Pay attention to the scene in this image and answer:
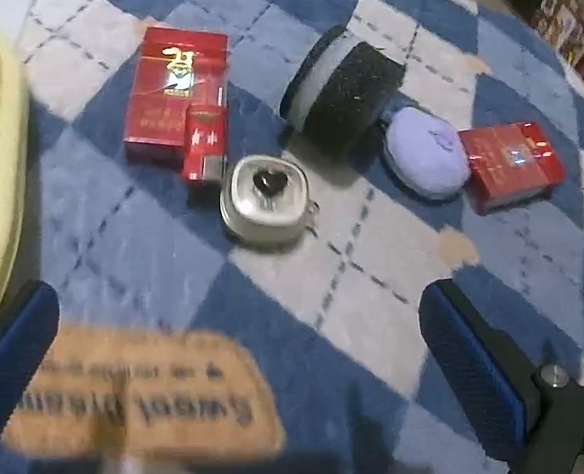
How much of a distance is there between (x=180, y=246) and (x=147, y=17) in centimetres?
18.7

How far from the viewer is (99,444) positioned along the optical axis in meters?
0.167

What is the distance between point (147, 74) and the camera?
0.231 meters

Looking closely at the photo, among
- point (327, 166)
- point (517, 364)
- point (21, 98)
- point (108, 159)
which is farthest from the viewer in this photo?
point (327, 166)

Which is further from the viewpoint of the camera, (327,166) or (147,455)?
(327,166)

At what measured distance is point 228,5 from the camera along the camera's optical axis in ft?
1.008

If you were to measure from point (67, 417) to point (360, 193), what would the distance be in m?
0.204

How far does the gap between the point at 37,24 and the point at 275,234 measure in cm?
24.0

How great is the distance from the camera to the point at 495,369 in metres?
0.078

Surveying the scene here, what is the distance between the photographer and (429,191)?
9.99 inches

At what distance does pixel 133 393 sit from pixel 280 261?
0.103m

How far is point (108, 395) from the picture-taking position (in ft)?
0.585

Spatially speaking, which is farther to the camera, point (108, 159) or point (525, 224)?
point (525, 224)

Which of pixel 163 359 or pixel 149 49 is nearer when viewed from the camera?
pixel 163 359

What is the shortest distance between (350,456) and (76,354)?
5.59 inches

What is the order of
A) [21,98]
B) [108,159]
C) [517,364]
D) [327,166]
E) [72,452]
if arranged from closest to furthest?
[517,364] → [72,452] → [21,98] → [108,159] → [327,166]

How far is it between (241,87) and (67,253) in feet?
0.515

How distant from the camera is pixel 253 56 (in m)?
0.289

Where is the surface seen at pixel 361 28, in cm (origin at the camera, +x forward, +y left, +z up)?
(33.4, -6.4, 17.6)

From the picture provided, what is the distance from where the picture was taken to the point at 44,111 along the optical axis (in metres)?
0.227

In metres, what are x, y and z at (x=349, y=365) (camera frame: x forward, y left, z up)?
(0.216, -0.031, -0.067)

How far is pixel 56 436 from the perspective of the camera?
16.2cm

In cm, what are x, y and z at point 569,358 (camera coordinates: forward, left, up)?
(24.5, -19.4, -9.3)
